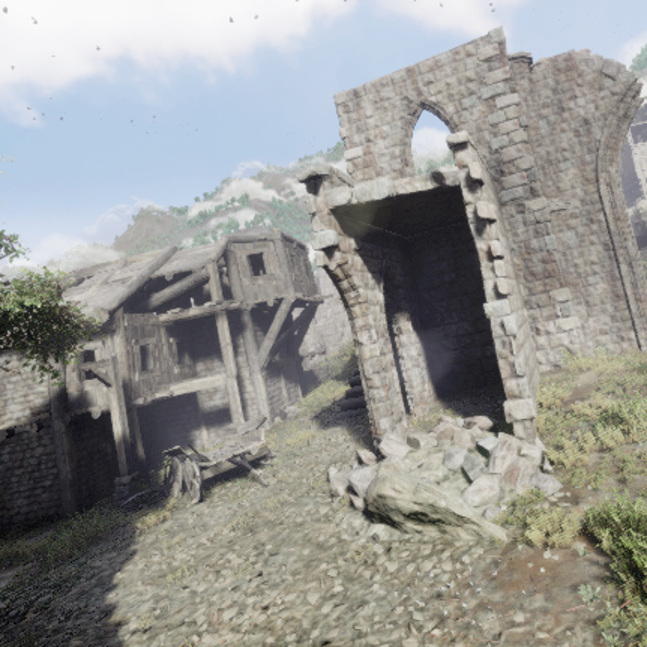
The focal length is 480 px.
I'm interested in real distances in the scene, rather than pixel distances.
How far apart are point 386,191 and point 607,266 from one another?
784 cm

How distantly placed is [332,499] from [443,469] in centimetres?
258

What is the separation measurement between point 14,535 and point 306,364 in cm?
2681

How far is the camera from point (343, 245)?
35.7 ft

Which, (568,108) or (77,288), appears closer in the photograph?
(568,108)

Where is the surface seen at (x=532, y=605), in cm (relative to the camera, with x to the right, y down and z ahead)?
(232, 307, 534)

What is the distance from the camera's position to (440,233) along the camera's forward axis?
15072 millimetres

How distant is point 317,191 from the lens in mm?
10676

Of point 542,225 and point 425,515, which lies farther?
point 542,225

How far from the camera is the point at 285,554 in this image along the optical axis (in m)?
8.40

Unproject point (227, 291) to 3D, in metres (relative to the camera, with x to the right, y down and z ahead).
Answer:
(-4.94, -1.80, 26.29)

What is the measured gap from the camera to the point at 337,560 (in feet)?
25.0

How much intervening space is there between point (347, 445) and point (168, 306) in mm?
14405

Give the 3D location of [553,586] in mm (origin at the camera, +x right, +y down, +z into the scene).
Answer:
(2648, 2978, 5512)

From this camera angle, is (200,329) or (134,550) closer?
(134,550)

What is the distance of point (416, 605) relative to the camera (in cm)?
596

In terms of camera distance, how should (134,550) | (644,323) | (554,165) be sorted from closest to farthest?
1. (134,550)
2. (644,323)
3. (554,165)

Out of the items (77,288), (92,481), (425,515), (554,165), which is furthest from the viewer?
(77,288)

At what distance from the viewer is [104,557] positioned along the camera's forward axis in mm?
11337

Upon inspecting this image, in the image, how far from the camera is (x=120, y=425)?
1562 cm

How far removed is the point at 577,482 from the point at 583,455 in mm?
574

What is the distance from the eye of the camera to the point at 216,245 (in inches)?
802

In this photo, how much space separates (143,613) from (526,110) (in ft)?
50.0
